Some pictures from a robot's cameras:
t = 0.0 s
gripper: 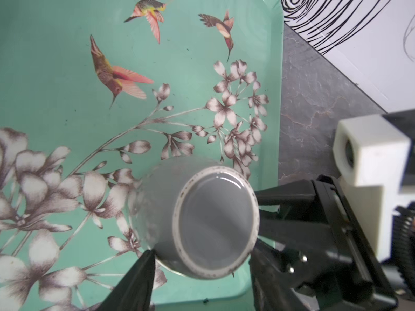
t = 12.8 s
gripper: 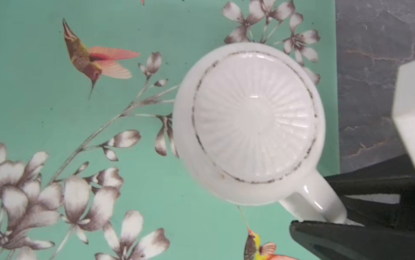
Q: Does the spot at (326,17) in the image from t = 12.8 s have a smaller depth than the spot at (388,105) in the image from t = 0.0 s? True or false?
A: True
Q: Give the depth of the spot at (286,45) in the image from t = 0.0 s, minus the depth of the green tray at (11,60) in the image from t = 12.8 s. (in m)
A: 0.069 meters
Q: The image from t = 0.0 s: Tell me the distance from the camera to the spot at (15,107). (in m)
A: 0.136 meters
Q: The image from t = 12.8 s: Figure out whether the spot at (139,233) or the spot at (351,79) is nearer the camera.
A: The spot at (139,233)
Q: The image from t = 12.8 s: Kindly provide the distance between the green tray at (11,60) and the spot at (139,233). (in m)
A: 0.166 meters
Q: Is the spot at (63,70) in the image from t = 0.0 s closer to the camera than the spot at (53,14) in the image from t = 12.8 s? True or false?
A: True
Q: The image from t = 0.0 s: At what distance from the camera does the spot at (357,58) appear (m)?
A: 0.435 meters
